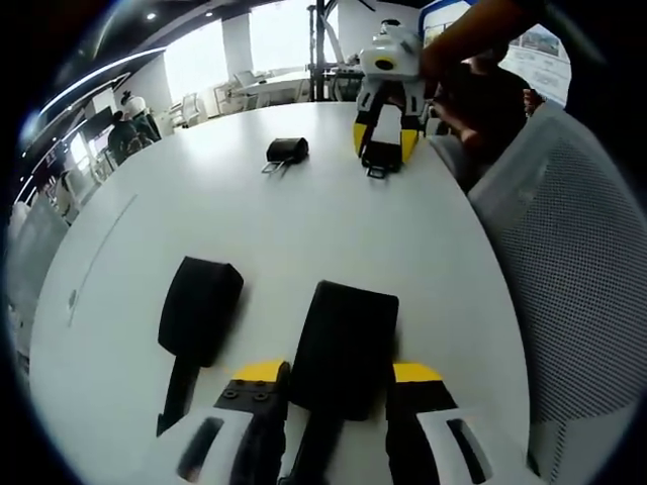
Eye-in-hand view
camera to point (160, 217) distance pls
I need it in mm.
Roughly 228 mm from the viewpoint.
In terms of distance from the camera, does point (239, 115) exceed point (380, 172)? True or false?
true
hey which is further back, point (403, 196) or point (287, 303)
Looks like point (403, 196).
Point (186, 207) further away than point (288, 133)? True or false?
false
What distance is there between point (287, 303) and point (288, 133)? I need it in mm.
342 mm
